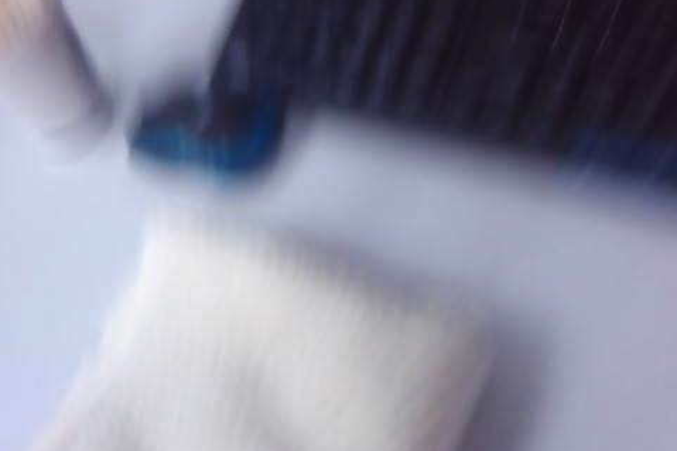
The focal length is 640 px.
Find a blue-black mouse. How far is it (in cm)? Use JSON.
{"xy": [224, 136], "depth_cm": 33.3}
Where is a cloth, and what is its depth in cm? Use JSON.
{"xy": [249, 447], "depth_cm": 23.8}
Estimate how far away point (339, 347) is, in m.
0.242
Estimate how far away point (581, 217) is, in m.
0.272
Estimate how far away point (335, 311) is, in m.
0.248
